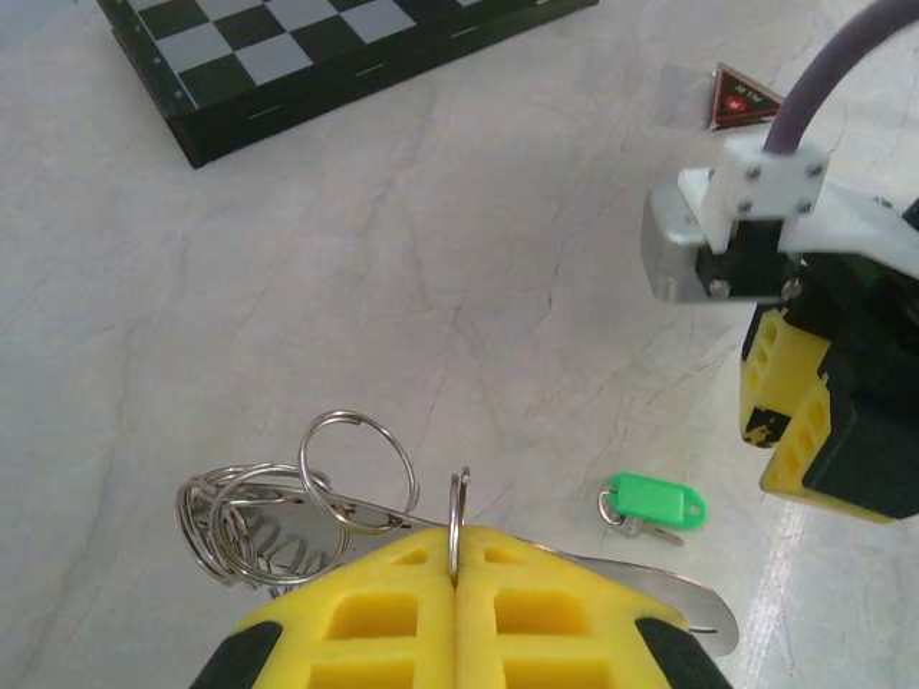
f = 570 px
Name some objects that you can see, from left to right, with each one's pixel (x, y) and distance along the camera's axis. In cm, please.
- black and white chessboard: [224, 75], 36.4 cm
- green key tag: [672, 505], 27.1 cm
- red triangular badge: [740, 99], 40.6 cm

